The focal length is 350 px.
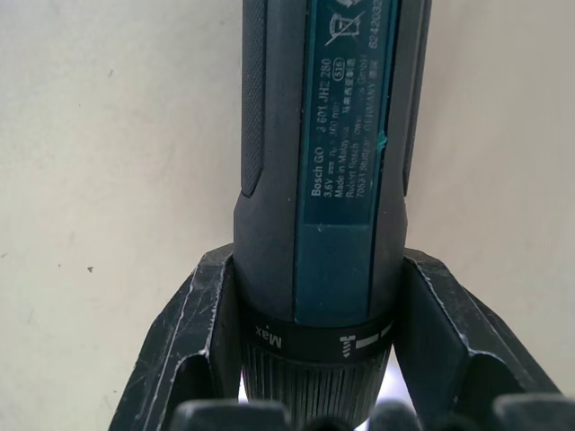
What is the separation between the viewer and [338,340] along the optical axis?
7.4cm

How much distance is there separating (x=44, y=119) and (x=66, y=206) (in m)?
0.028

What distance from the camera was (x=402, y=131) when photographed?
0.065m

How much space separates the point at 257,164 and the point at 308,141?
0.011 meters

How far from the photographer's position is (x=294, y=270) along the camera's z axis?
0.224ft

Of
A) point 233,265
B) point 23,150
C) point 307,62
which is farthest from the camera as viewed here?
point 23,150

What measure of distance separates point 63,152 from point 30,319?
68 millimetres

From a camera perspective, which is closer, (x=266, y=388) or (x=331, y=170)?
(x=331, y=170)

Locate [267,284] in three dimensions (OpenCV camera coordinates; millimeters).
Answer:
(-4, 14, 71)

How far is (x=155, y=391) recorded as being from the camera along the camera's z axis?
0.055 metres

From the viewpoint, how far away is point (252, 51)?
0.065 metres

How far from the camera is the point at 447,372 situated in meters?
0.063

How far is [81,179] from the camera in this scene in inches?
4.44

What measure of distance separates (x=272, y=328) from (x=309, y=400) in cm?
2.0

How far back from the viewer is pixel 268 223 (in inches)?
2.66

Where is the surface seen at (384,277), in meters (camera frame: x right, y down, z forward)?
(0.020, 0.014, 0.073)

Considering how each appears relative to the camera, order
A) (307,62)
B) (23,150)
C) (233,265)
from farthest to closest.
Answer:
(23,150)
(233,265)
(307,62)

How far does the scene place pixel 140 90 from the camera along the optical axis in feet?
0.337

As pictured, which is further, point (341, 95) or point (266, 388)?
point (266, 388)

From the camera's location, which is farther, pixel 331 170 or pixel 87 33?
pixel 87 33

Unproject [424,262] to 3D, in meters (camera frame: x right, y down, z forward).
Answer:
(0.029, 0.011, 0.077)

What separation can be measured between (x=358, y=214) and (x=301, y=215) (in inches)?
0.42

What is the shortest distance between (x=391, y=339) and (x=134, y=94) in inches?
3.84
